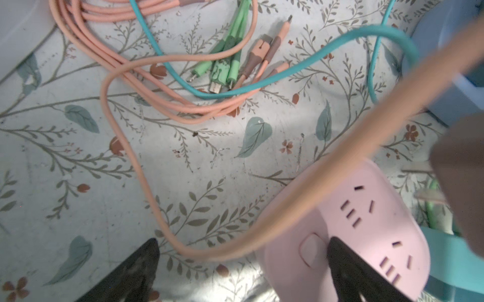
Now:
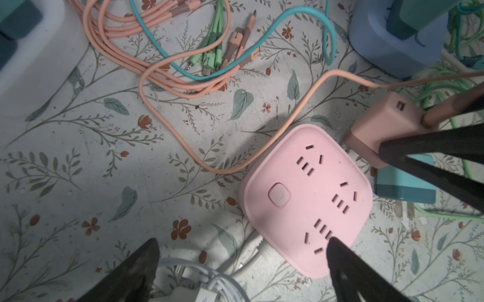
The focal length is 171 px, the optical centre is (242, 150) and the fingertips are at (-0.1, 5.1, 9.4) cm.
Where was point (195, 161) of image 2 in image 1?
[181, 209]
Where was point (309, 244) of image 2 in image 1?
out of view
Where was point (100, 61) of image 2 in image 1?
[69, 50]
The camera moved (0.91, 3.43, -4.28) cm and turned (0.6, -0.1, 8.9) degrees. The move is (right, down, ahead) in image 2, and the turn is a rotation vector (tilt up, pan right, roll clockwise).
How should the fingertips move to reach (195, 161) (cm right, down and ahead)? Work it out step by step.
Same point in image 1: (181, 209)
Lens distortion: small
Without the rotation = (181, 209) rotated by (-0.6, 0.1, -8.9) degrees = (191, 220)
Parallax in y = 220 - 161 = 59 px
Pixels from centre = 220 - 150 = 70 px
Depth = (focal length * move down - pixels from centre * move ahead) / parallax = (171 * 3.43 - 70 * (-4.28)) / 59 = (586.53 - (-299.6)) / 59 = 886.13 / 59 = 15.0 cm
Right of the camera = (x - centre x) * depth / focal length = (195 - 242) * 15.0 / 171 = -4.1 cm
Down from the camera = (y - centre y) * depth / focal length = (161 - 150) * 15.0 / 171 = 1.0 cm
Offset = (right, down, depth) - fingertips = (-4.1, 1.0, 15.0) - (-0.1, 5.1, 9.4) = (-4.0, -4.1, 5.6) cm
Would the fingertips close on that exact spot? no
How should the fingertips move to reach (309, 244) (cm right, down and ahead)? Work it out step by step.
Same point in image 1: out of view, so can't triangulate
Estimated depth: about 13.3 cm
Right of the camera: about 5.3 cm
Down from the camera: about 6.9 cm
Offset = (right, down, depth) - fingertips = (5.3, 6.9, 13.3) - (-0.1, 5.1, 9.4) = (5.4, 1.8, 3.9) cm
Would the fingertips close on that exact spot? no
